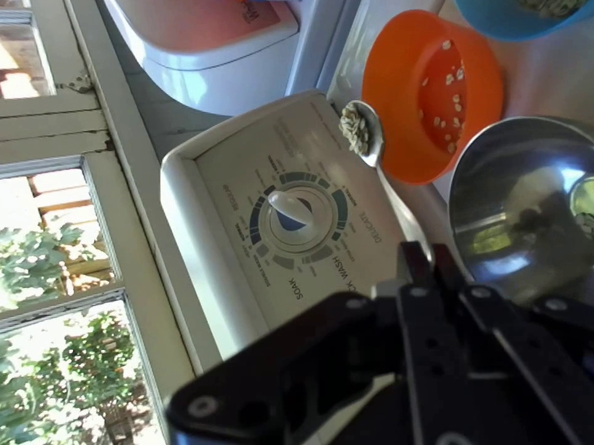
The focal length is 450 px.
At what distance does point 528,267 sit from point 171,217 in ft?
1.116

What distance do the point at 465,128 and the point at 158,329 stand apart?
495mm

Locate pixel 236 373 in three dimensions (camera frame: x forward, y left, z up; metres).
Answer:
(0.095, 0.012, -0.031)

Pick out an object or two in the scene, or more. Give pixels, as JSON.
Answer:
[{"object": "silver spoon", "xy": [404, 214]}]

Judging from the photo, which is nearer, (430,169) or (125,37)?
(430,169)

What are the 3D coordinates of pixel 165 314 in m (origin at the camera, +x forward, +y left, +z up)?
(0.640, 0.178, -0.127)

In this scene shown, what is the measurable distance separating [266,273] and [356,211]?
0.095 m

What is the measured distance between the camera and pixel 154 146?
78.4cm

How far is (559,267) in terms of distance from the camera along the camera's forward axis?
24.8 cm

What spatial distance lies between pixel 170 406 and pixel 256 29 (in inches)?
19.55

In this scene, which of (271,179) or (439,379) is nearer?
(439,379)

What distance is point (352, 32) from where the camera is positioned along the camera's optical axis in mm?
435

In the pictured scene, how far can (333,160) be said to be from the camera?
42.5 cm

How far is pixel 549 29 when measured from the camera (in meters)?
0.226

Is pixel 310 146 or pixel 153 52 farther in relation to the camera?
pixel 153 52

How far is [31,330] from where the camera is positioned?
2.090 feet

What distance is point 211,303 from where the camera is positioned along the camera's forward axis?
0.405 metres

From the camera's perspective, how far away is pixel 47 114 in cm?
78.8
